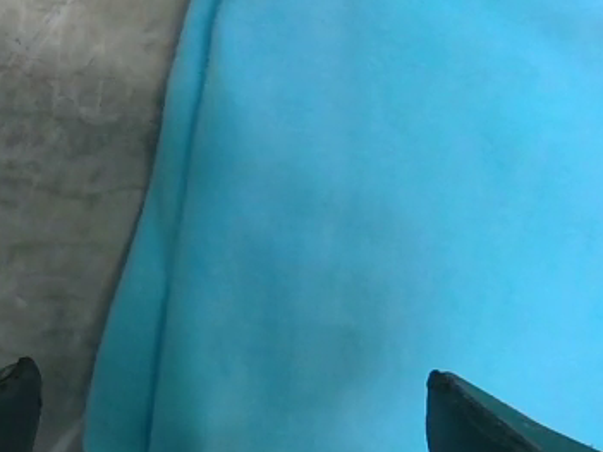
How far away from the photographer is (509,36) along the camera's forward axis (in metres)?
0.190

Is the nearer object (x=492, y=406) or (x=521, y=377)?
(x=492, y=406)

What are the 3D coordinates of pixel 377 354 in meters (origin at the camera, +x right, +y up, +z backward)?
(0.021, -0.037, -0.190)

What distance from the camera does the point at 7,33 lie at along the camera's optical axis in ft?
0.481

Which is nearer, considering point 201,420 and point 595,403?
point 201,420

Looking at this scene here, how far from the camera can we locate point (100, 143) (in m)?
0.163

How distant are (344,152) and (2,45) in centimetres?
8.2

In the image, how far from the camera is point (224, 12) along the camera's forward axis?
0.496 feet

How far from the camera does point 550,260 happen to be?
222mm

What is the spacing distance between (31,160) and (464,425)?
111 mm

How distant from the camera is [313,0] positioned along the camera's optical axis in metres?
0.159

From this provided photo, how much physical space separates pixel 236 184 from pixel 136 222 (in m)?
0.032

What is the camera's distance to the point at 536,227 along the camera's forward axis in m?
0.214

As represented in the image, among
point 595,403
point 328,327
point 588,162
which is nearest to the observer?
point 328,327

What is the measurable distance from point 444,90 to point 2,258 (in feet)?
0.392

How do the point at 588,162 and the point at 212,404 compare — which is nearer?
the point at 212,404

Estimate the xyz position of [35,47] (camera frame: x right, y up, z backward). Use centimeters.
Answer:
(-5.9, 3.9, -15.0)

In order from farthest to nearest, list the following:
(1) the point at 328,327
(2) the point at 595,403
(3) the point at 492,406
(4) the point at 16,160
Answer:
(2) the point at 595,403
(1) the point at 328,327
(4) the point at 16,160
(3) the point at 492,406

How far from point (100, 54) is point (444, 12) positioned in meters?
0.085

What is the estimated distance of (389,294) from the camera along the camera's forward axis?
0.188 metres

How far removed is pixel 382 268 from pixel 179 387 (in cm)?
6.3

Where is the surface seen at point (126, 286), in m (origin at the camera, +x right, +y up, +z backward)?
(-0.044, -0.015, -0.166)

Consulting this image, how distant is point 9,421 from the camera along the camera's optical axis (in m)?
0.125
